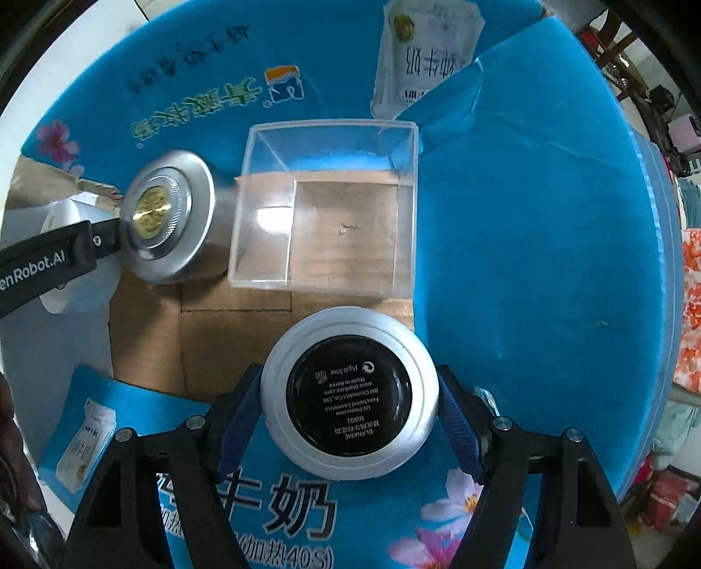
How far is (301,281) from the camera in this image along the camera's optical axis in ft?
0.475

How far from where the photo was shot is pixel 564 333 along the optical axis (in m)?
0.068

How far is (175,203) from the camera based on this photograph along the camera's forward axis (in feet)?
0.317

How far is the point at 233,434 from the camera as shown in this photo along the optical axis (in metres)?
0.074

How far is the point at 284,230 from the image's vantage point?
144mm

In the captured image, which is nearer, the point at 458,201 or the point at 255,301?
the point at 458,201

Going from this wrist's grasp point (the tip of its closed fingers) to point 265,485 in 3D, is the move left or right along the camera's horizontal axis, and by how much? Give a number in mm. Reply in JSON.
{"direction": "left", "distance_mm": 42}

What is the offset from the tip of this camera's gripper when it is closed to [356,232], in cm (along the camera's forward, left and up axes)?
(1.3, -0.4, 7.1)

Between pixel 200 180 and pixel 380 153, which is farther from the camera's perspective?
pixel 380 153

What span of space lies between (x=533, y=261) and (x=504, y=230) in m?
0.018

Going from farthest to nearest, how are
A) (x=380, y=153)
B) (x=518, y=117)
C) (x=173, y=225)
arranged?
(x=380, y=153), (x=173, y=225), (x=518, y=117)

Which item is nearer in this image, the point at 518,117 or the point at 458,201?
the point at 518,117

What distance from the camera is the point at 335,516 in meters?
0.093

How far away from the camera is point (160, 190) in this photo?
96 millimetres

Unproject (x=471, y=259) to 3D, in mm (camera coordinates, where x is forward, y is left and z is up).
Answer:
(108, -53, 16)

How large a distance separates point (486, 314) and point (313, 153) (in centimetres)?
12.1

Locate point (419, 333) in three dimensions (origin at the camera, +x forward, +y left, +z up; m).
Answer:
(0.140, -0.038, -0.020)

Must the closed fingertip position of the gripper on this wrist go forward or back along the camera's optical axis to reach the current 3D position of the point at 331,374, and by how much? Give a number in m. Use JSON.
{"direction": "back", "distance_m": 0.034}

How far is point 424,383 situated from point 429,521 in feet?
0.224

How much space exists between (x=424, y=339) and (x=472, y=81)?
0.430 ft

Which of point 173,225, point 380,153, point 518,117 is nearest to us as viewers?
point 518,117

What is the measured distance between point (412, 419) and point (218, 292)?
5.06 inches

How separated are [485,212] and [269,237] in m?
0.112

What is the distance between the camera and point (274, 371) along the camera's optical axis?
9.7 cm

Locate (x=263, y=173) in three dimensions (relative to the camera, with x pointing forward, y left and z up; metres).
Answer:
(0.144, 0.051, 0.074)

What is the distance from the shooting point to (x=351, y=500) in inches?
3.90

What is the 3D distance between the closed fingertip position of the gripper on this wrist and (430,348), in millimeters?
43
